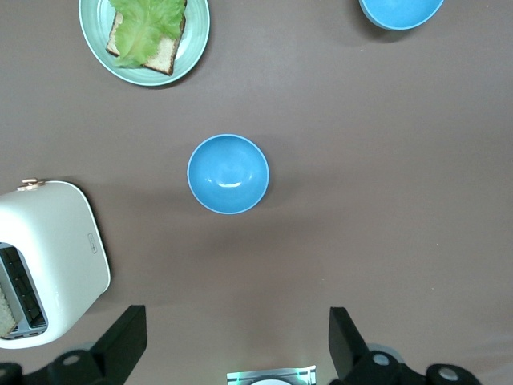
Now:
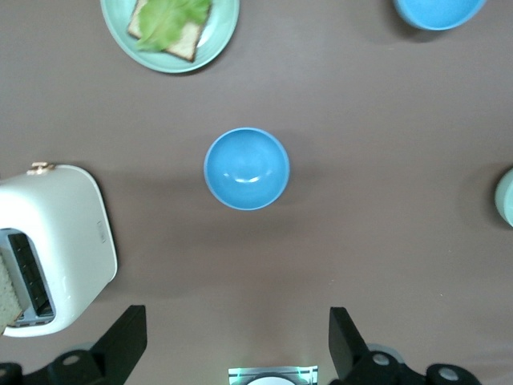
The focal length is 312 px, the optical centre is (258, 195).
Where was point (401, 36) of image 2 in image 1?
[370, 37]
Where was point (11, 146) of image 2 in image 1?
[3, 165]
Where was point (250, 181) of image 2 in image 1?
[233, 186]
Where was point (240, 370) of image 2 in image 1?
[239, 375]
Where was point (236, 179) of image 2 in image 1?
[220, 184]
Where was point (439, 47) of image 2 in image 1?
[408, 46]
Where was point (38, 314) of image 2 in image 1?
[31, 326]
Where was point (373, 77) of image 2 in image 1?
[346, 78]
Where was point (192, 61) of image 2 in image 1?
[170, 74]
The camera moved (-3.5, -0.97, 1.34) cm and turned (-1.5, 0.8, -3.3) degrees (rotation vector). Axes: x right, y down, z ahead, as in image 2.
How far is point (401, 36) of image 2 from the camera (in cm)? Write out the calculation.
Match in image 1: (370, 37)
Lens distortion: small
Corrected for the turn = (370, 37) rotated by (1.5, -0.8, 3.3) degrees = (376, 34)
Shift in x = 376 - 401 = -25 px
Pixels from centre = 376 - 258 = 118 px
Depth = (focal length · move right - pixels from centre · move ahead) / shift = (312 · (-3.5) - 118 · 1.34) / (-25) = (-1092 - 158.12) / (-25) = -1250.12 / (-25) = 50.0 cm
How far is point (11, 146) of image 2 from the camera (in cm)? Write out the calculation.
Match in image 1: (3, 165)
Lens distortion: small
Corrected for the turn = (3, 165) rotated by (1.5, -0.8, 3.3) degrees = (-3, 141)
Shift in x = -3 - 11 = -14 px
Pixels from centre = -3 - 258 = -261 px
Depth = (focal length · move right - pixels from centre · move ahead) / shift = (312 · (-3.5) - (-261) · 1.34) / (-14) = (-1092 - (-349.74)) / (-14) = -742.26 / (-14) = 53.0 cm
